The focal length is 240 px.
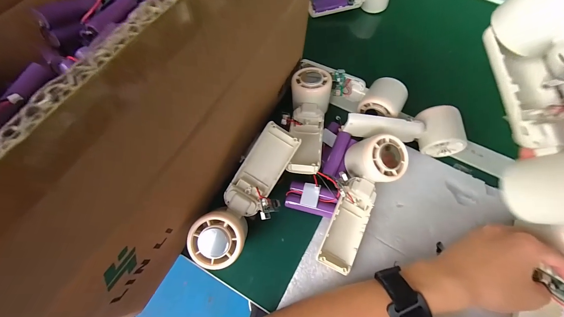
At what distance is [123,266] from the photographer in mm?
179

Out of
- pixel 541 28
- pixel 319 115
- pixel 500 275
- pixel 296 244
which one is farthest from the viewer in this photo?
pixel 319 115

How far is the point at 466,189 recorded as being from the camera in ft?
1.060

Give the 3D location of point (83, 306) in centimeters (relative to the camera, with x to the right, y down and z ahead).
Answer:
(-13.0, 9.7, 15.8)

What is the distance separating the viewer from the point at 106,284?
0.555ft

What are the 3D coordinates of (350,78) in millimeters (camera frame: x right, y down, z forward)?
(102, -119, 358)

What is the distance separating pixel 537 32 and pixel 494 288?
21.1cm

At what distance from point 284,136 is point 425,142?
205mm

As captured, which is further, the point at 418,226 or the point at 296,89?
the point at 296,89

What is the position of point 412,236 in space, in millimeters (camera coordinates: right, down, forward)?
(160, 96, 296)

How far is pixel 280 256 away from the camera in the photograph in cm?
29.3

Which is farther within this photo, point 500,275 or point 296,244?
point 296,244

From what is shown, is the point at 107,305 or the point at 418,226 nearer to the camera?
the point at 107,305

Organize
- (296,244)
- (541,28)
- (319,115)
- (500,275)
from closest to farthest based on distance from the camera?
1. (541,28)
2. (500,275)
3. (296,244)
4. (319,115)

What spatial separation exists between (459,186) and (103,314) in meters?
0.413

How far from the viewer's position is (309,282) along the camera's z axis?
0.274 metres

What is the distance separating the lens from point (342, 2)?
482 millimetres

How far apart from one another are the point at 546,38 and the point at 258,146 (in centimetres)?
25.4

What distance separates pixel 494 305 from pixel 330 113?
28.2 cm

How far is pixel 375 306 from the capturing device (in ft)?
0.720

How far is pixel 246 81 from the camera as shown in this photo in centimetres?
33.2

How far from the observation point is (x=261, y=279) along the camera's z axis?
28.1 cm
